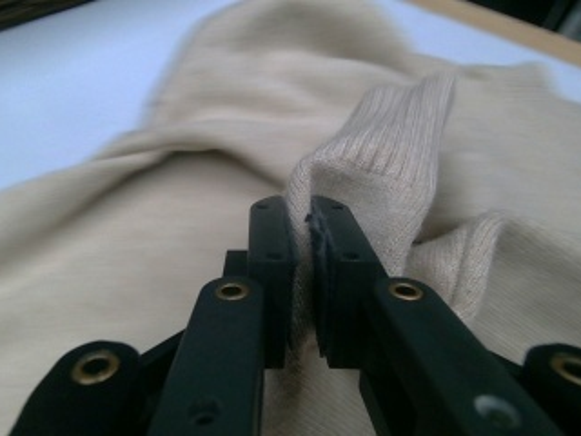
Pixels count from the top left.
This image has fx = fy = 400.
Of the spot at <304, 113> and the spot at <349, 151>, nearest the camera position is the spot at <349, 151>.
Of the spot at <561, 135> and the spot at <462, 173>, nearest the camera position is the spot at <462, 173>.
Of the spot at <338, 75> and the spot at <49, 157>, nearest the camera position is the spot at <49, 157>.
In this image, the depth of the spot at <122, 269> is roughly 156 millimeters.
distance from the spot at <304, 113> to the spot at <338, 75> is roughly 38 millimeters
